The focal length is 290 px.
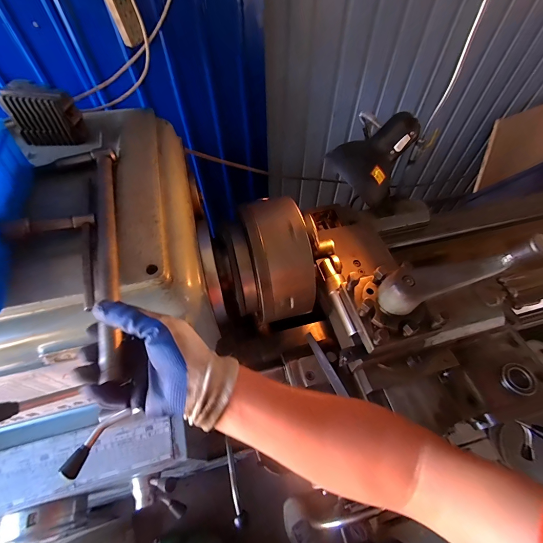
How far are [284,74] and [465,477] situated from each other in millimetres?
1355

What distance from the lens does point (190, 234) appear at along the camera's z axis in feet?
1.595

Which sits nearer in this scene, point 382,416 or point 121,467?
point 382,416

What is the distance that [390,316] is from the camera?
1.556 ft

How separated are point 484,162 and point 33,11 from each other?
2.168m

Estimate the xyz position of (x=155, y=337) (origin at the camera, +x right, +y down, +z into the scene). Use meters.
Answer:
(-0.104, 0.060, 0.260)

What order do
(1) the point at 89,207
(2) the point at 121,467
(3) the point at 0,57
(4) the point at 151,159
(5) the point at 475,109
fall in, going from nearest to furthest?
(1) the point at 89,207 → (4) the point at 151,159 → (2) the point at 121,467 → (3) the point at 0,57 → (5) the point at 475,109

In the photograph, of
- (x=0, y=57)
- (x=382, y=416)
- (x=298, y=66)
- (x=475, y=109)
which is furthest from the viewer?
(x=475, y=109)

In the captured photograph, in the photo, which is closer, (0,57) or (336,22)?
(0,57)

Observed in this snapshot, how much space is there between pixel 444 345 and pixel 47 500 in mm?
841

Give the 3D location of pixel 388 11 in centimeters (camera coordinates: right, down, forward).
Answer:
(44.1, -98.1, 108.4)

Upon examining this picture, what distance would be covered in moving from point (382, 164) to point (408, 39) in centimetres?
112.1

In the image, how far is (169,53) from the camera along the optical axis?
2.853ft

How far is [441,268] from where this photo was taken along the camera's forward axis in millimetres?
425

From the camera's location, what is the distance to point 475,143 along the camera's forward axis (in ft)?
5.581

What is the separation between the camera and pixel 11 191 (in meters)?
0.395

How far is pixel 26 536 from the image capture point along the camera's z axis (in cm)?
56.2

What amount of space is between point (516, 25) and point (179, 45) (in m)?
1.596

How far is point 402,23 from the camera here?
1.145 m

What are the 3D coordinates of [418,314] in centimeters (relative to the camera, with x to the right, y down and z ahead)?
(24.8, 7.3, 48.6)

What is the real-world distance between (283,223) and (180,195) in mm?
197

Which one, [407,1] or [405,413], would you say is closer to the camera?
[405,413]

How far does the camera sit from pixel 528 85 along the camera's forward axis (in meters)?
1.657
